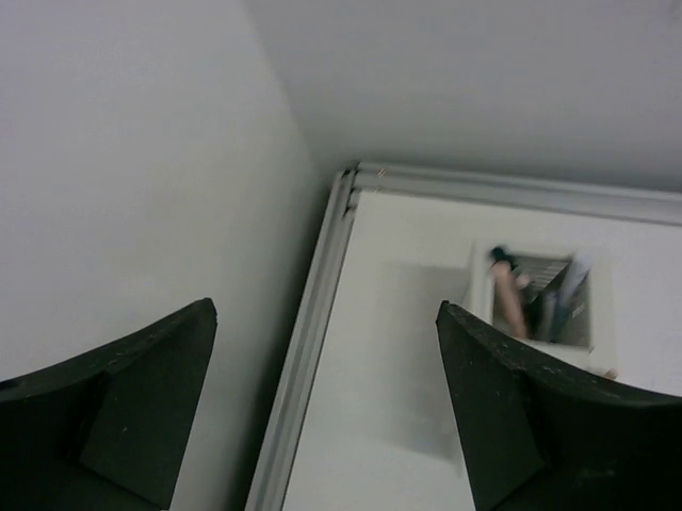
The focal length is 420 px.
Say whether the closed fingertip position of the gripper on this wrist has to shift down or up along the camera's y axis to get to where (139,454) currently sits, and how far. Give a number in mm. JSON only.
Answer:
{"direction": "down", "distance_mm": 27}

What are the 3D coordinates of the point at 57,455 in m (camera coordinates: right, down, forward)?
(-0.047, 0.033, 0.068)

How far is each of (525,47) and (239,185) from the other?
312 millimetres

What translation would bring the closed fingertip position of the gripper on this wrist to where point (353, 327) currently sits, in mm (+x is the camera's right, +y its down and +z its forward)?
(16, 64, 335)

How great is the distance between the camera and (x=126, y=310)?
0.32 m

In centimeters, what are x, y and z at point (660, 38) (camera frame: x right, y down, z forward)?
(26.4, -18.2, 34.7)

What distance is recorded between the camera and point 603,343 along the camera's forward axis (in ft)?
1.02

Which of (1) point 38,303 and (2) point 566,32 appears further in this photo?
(2) point 566,32

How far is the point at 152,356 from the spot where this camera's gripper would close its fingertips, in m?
0.06

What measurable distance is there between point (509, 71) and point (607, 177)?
204 millimetres

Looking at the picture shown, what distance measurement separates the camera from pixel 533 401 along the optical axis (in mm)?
74

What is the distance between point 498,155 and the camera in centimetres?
51.9

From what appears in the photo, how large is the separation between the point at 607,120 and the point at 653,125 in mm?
43

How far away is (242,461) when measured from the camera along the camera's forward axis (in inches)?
20.66

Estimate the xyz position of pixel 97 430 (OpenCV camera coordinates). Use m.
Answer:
(-0.047, 0.033, 0.079)

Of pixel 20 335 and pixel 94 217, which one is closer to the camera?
pixel 20 335

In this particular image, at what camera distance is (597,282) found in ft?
1.08

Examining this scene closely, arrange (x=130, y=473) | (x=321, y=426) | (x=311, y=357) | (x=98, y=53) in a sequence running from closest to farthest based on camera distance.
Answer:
1. (x=130, y=473)
2. (x=98, y=53)
3. (x=321, y=426)
4. (x=311, y=357)

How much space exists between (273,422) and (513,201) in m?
0.39

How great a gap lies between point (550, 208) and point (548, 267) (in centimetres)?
18.4

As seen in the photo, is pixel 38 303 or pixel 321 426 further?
pixel 321 426

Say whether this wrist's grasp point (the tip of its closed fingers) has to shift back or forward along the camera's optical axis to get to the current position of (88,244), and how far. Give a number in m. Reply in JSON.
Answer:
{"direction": "forward", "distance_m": 0.132}

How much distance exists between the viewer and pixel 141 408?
0.10 m

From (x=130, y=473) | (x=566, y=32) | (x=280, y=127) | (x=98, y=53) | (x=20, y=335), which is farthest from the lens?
(x=280, y=127)

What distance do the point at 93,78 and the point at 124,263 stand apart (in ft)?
0.42

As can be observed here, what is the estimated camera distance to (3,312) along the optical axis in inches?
9.17

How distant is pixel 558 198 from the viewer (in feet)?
1.65
